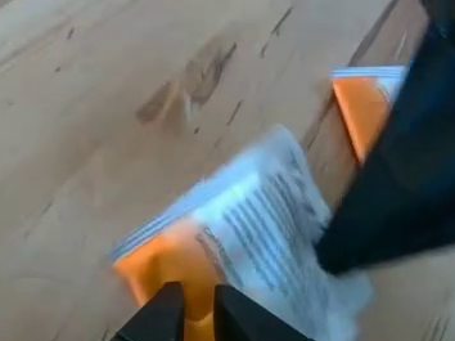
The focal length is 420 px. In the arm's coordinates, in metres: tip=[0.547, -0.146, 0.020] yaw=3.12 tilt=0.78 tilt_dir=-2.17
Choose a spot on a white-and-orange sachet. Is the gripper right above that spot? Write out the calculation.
White-and-orange sachet: pixel (247, 261)
Going straight down, the gripper lands at: (198, 307)
Gap right in the image ≈ 0.013 m
Gap up in the image ≈ 0.013 m
Image right, in the arm's axes = (cos(yaw), sin(yaw)) = (cos(3.12), sin(3.12)) = (-1.000, 0.022)
Image up, in the arm's axes = (-sin(yaw), cos(yaw)) = (-0.022, -1.000)
Move = gap right × image right + gap up × image up = 0.013 × (-1.000, 0.022) + 0.013 × (-0.022, -1.000) = (-0.013, -0.013) m
Goal = tip + move = (0.547, -0.146) + (-0.013, -0.013) = (0.534, -0.159) m
Length of the move = √((-0.013)² + (-0.013)²) = 0.018 m
Lined up (within 0.02 m)? 0.018 < 0.02, so yes
